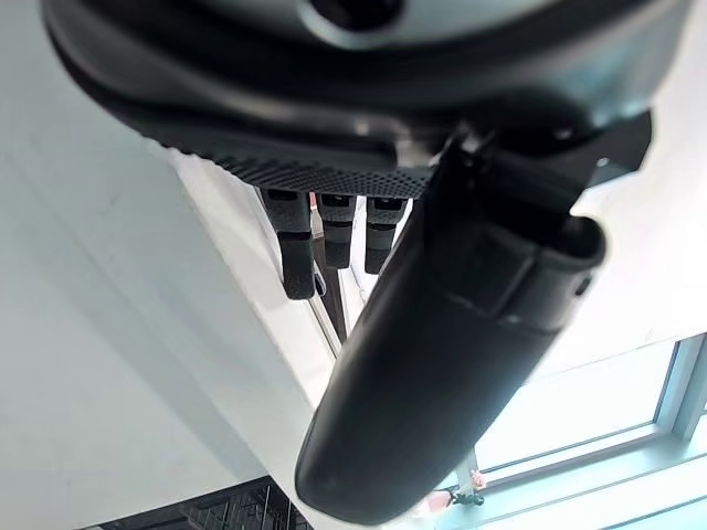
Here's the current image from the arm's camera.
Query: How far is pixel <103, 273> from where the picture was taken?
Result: 0.149 metres
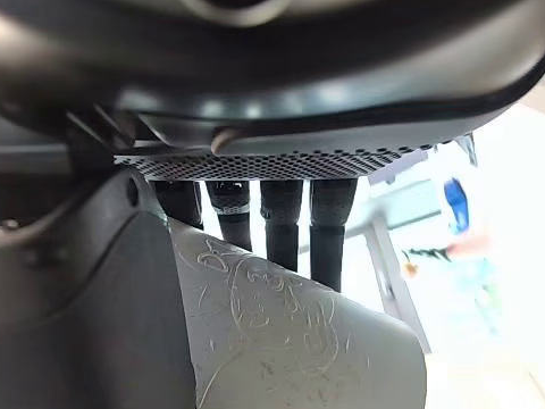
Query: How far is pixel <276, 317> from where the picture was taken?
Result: 0.095 metres
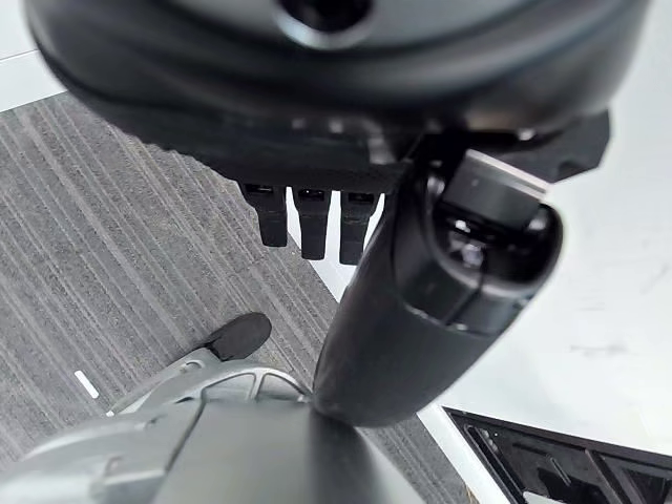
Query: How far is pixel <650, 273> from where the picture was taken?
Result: 0.194 metres
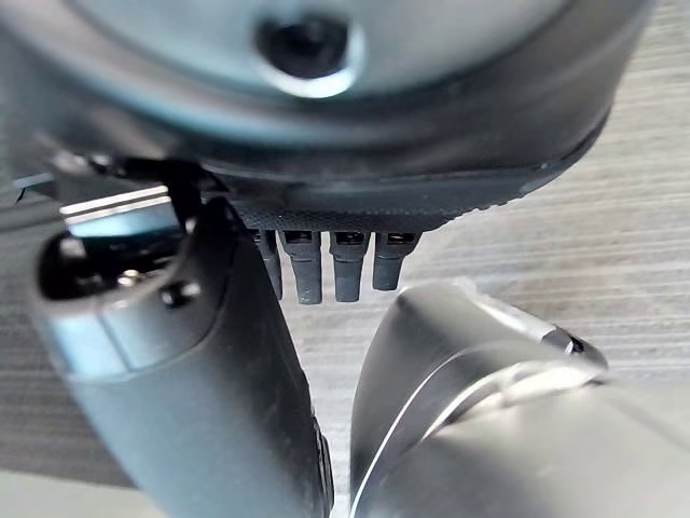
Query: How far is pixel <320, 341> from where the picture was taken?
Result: 0.629 metres
